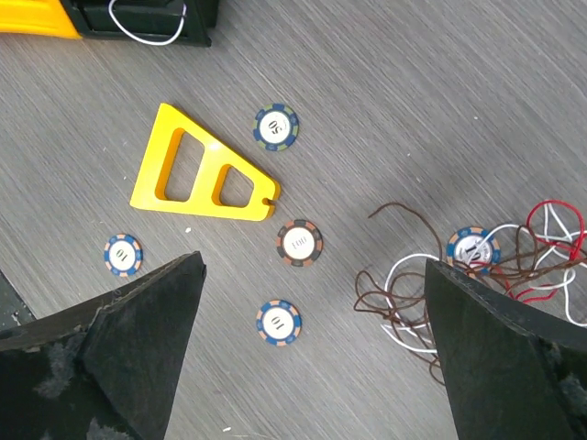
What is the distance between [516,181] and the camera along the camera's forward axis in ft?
0.962

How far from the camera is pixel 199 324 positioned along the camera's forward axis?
14.52 inches

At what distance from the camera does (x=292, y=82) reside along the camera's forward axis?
33.6cm

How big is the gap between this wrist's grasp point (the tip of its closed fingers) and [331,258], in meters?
0.187

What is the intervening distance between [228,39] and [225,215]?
0.154 metres

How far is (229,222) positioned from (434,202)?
0.576 ft

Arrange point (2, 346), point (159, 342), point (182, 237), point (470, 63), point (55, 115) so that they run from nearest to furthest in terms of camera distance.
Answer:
point (2, 346) → point (159, 342) → point (470, 63) → point (182, 237) → point (55, 115)

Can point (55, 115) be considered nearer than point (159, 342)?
No

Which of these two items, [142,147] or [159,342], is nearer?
[159,342]

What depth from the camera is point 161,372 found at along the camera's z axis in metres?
0.116

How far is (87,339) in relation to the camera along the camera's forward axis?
0.080 meters

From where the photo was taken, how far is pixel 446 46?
0.302 metres

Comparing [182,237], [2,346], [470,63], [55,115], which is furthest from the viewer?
[55,115]

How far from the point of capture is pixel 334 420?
34.0cm

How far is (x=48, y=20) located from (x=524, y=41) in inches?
15.26

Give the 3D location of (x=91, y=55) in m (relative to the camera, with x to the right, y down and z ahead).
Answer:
(-0.190, -0.156, 0.386)

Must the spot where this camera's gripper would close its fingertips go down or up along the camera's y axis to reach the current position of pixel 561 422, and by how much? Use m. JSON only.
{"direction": "down", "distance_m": 0.017}

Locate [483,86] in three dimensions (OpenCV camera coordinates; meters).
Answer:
(0.148, -0.103, 0.296)

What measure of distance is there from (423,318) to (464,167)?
0.126 m

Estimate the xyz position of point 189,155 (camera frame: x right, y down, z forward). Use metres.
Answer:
(-0.093, -0.058, 0.363)

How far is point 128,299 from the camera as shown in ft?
0.331

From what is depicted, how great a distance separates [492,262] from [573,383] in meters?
0.263

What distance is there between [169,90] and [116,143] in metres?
0.072

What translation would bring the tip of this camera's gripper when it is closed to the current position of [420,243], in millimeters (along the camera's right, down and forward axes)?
(96, 2, 165)

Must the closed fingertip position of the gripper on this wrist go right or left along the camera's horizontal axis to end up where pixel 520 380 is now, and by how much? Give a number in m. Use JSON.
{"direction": "right", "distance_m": 0.039}

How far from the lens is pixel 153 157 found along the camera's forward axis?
1.166 ft

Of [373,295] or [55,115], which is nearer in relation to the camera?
[373,295]
